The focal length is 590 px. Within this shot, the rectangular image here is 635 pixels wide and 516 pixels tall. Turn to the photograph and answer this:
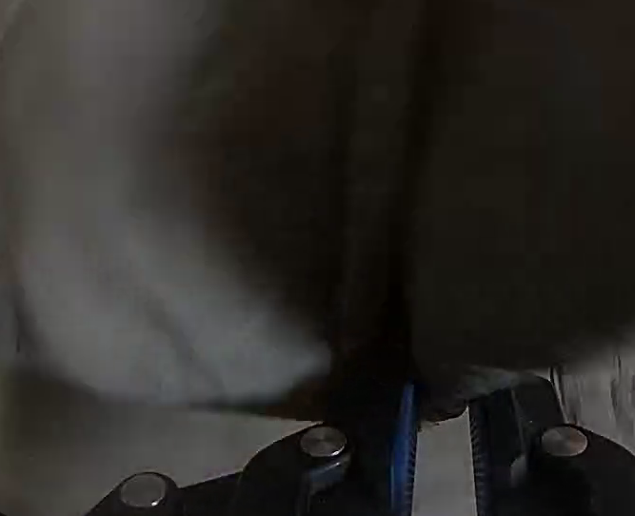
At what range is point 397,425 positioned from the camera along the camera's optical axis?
85mm

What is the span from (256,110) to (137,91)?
33mm

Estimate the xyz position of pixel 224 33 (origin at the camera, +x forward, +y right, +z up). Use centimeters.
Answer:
(13.8, -2.5, 5.5)

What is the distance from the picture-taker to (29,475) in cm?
16.6

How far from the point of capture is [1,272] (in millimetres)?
128

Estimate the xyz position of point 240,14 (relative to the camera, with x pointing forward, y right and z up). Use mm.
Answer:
(138, -21, 60)

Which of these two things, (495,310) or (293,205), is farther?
(293,205)

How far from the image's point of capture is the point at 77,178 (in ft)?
0.424

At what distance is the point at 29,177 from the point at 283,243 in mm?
65

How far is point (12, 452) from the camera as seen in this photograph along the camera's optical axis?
0.557 feet

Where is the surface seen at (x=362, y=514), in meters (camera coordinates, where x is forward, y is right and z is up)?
(0.069, 0.004, -0.033)

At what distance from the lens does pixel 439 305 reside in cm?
8.9

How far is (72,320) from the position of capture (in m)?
0.123

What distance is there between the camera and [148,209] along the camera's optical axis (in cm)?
12.8

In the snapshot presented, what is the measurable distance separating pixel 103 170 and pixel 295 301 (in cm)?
5.4

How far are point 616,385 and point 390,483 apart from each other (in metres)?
0.262

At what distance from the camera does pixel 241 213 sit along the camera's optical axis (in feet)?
0.418

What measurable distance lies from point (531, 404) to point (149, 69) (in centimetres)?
11.5

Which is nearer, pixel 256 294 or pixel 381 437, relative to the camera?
pixel 381 437

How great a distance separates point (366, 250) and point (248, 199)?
0.108 ft

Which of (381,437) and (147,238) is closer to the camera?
(381,437)
